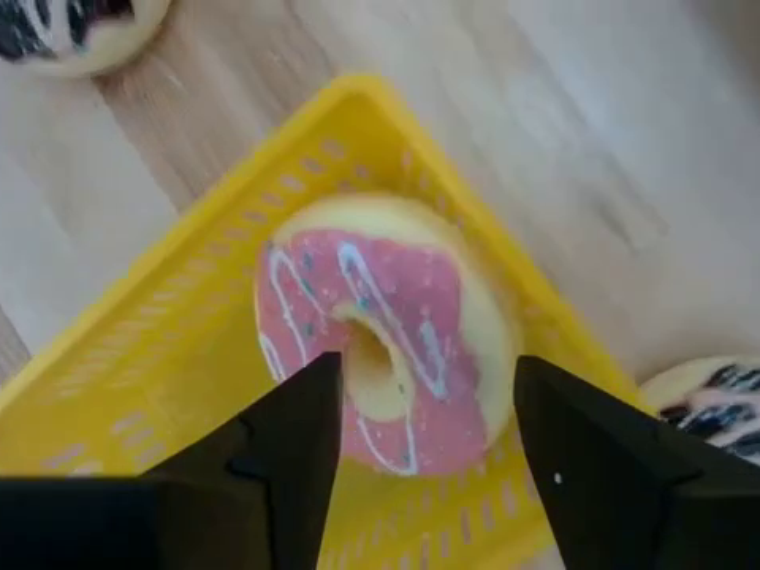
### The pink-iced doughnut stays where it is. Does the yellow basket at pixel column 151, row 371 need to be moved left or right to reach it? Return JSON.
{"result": "right"}

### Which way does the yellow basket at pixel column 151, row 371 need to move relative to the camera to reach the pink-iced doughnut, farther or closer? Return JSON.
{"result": "closer"}

